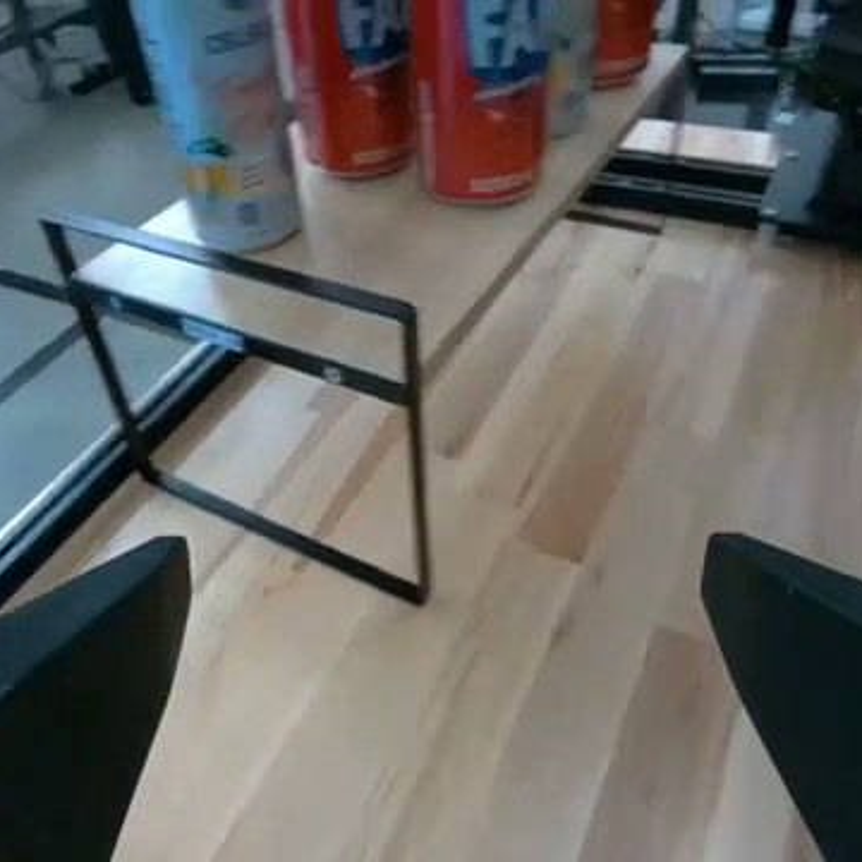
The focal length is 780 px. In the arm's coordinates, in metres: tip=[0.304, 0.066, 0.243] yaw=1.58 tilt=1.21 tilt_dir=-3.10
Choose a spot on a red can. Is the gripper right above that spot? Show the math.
Red can: pixel (477, 37)
Spot straight below the gripper: below the image
Offset right in the image ~ 0.030 m
Offset up in the image ~ 0.297 m
Image right, in the arm's axes = (cos(yaw), sin(yaw)) = (cos(1.58), sin(1.58)) = (-0.009, 1.000)
Image up, in the arm's axes = (-sin(yaw), cos(yaw)) = (-1.000, -0.009)
Move = offset right * image right + offset up * image up = 0.030 * (-0.009, 1.000) + 0.297 * (-1.000, -0.009) = (-0.297, 0.027) m
New position = tip + move = (0.304, 0.066) + (-0.297, 0.027) = (0.007, 0.093) m
Length of the move = sqrt((-0.297)**2 + 0.027**2) = 0.298 m
Lined up (within 0.02 m)? 0.298 >= 0.02, so no
